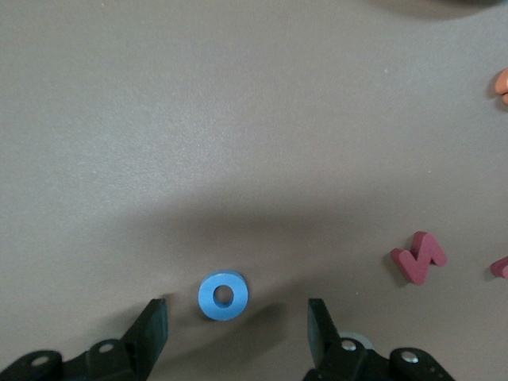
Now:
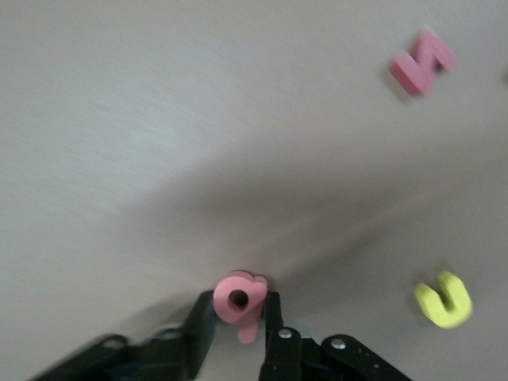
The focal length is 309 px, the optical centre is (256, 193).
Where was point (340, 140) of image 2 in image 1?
[340, 315]
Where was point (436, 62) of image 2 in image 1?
[432, 261]
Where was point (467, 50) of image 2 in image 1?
[457, 249]
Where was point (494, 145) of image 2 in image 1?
[471, 331]
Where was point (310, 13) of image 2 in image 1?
[331, 203]
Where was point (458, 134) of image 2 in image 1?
[442, 318]
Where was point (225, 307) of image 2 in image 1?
moved
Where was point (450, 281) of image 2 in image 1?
out of view
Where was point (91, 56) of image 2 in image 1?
[130, 216]
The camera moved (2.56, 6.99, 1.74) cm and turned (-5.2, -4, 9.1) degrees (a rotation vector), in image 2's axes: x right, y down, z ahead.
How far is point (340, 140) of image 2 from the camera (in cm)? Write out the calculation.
Same point in image 1: (340, 315)
Lens distortion: small
With the camera's turn undone = (340, 315) rotated by (5.2, 4, -9.1) degrees = (377, 270)
Disparity in y = 270 - 140 = 130 px
Pixels from centre = 270 - 193 = 77 px
Depth = (focal length · move down - pixels from centre · move ahead) / disparity = (309 · 6.99 - 77 · 1.74) / 130 = (2159.91 - 133.98) / 130 = 2025.93 / 130 = 15.6 cm
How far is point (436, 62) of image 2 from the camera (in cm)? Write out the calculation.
Same point in image 1: (432, 261)
Lens distortion: small
With the camera's turn undone = (432, 261) rotated by (5.2, 4, -9.1) degrees = (466, 203)
Disparity in y = 203 - 62 = 141 px
Pixels from centre = 203 - 193 = 10 px
Depth = (focal length · move down - pixels from centre · move ahead) / disparity = (309 · 6.99 - 10 · 1.74) / 141 = (2159.91 - 17.4) / 141 = 2142.51 / 141 = 15.2 cm
